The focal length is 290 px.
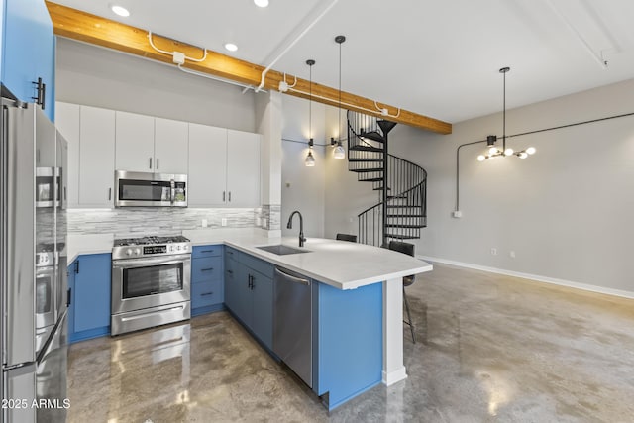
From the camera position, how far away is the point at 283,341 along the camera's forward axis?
2.20 metres

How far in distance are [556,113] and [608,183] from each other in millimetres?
1385

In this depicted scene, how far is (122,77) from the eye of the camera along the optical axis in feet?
12.0

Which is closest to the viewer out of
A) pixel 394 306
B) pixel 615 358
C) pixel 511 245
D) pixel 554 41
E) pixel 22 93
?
pixel 22 93

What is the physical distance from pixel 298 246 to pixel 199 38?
8.17 ft

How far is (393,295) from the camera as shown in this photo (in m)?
2.10

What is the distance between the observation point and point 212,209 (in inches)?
163

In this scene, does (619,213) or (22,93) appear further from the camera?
(619,213)

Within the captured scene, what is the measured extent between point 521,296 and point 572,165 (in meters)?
2.36

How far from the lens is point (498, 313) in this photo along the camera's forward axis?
3510 mm

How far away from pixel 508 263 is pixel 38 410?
6382 mm

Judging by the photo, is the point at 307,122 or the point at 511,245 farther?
the point at 307,122

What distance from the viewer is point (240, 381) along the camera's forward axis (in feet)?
6.99

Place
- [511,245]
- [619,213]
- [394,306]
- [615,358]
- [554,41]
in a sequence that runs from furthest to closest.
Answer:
[511,245]
[619,213]
[554,41]
[615,358]
[394,306]

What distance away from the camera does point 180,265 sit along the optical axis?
3.21 metres

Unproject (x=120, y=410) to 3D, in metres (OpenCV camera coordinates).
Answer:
(-1.26, 1.28, 1.83)

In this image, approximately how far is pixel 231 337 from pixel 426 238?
5214 mm

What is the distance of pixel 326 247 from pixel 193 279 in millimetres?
1618

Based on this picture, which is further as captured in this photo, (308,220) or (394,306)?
(308,220)

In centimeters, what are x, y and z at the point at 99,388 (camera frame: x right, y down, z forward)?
(-156, 128, 205)

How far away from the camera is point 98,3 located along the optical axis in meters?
2.53

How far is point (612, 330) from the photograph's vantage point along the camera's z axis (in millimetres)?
3064

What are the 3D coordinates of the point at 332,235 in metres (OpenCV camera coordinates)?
(0.47, 0.72, 8.68)
